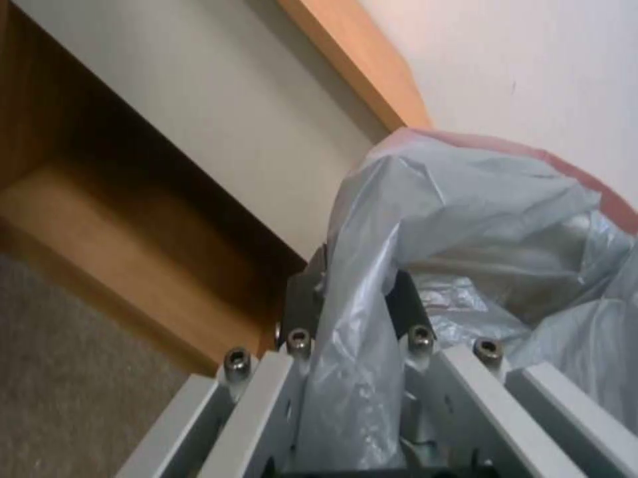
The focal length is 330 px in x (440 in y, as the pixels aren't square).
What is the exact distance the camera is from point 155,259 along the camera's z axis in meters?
0.500

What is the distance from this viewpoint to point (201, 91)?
29.7 cm

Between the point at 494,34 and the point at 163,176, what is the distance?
0.608 m

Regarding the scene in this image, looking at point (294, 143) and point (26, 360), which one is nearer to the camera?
point (294, 143)

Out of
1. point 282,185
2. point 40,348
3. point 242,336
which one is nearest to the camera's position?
point 282,185

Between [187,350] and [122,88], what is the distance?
0.291 metres

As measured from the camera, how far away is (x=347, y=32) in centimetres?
31.1

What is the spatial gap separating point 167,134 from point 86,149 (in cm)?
28.9

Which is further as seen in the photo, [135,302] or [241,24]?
[135,302]

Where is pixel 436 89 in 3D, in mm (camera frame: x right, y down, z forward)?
(217, -210, 595)

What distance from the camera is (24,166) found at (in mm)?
416

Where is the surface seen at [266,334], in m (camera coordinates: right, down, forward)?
(-0.092, 0.123, 0.571)

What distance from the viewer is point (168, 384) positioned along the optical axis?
483 mm

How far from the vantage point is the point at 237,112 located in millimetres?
303

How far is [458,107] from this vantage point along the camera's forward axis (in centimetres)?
60.6

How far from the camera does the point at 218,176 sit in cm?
33.6

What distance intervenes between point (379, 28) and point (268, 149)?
34.1 cm

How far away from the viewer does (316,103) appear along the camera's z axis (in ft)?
0.963

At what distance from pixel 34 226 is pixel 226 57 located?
32.7 cm

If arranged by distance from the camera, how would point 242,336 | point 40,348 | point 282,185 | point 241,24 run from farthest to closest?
point 242,336
point 40,348
point 282,185
point 241,24

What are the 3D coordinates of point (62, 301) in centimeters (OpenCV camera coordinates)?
(-35.3, 6.1, 44.3)

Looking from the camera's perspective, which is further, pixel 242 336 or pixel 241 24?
pixel 242 336

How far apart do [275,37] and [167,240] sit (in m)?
0.358
